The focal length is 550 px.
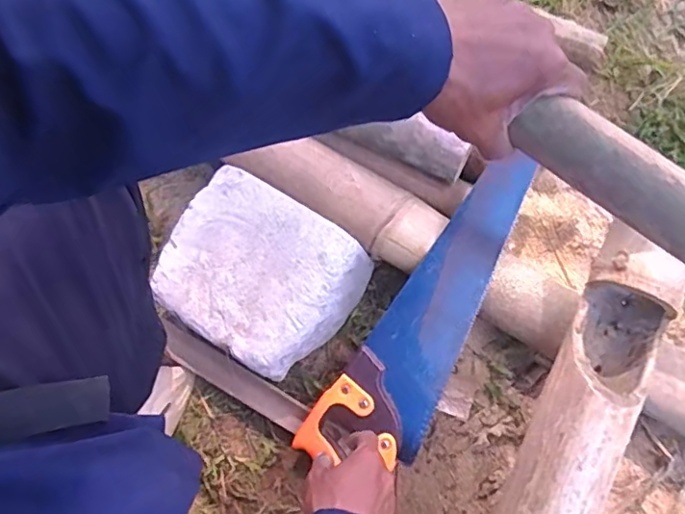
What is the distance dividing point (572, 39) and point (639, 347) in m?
0.40

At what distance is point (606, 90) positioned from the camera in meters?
0.75

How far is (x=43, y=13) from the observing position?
0.22 metres

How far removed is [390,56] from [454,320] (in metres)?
0.40

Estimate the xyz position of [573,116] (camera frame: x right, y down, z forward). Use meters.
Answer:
(0.148, -0.090, 0.350)

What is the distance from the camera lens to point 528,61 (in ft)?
1.06

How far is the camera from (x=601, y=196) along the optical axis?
359 mm

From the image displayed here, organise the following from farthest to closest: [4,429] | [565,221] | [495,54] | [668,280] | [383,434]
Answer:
[565,221] → [383,434] → [668,280] → [4,429] → [495,54]

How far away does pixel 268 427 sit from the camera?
69.1 centimetres

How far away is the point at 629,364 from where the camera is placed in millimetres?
585

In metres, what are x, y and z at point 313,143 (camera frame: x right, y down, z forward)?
(-0.037, -0.142, 0.685)

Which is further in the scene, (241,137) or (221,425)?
(221,425)

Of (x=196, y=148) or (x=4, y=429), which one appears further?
(x=4, y=429)

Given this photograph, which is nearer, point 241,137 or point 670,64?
point 241,137

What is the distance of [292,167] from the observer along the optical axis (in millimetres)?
644

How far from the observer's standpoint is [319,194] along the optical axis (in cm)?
65.1

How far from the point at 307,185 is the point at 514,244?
0.28 m

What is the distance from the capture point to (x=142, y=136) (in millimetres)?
288

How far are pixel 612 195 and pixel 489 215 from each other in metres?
0.28

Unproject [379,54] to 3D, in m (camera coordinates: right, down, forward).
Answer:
(0.020, -0.111, 0.299)

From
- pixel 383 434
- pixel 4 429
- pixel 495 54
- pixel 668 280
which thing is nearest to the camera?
pixel 495 54

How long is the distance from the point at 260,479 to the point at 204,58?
55.2 centimetres

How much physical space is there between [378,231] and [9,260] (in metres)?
0.39
